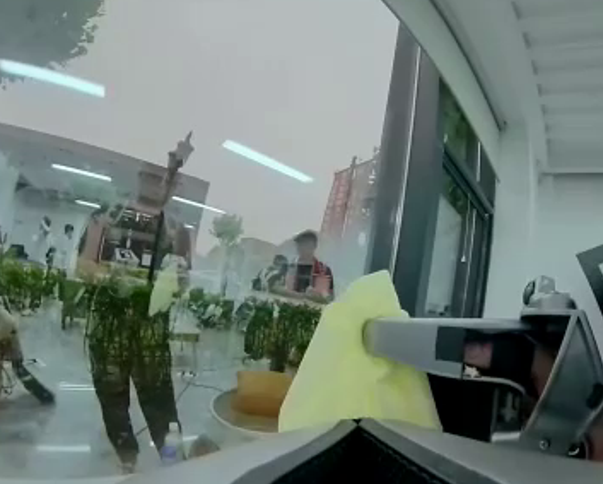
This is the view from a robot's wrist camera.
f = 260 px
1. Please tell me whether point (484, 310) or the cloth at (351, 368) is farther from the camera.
point (484, 310)
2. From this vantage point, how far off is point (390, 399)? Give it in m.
Estimated at 0.144m.
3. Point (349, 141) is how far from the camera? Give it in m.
I'd say 0.996m.
